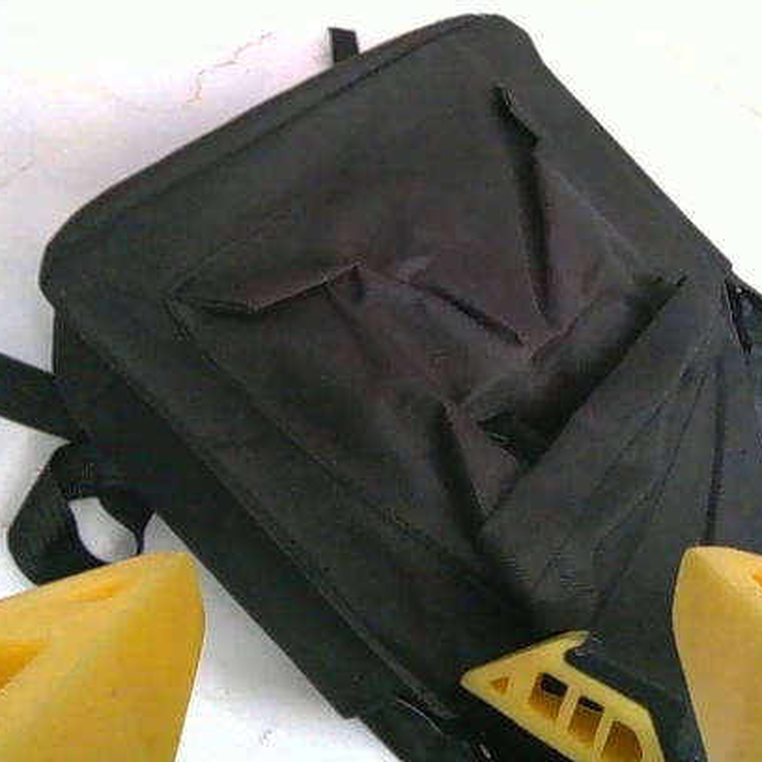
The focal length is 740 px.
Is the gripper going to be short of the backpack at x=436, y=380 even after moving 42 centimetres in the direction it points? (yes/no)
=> No.
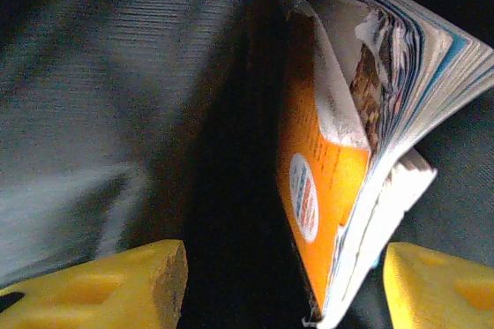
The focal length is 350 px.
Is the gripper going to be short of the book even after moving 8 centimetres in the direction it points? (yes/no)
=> No.
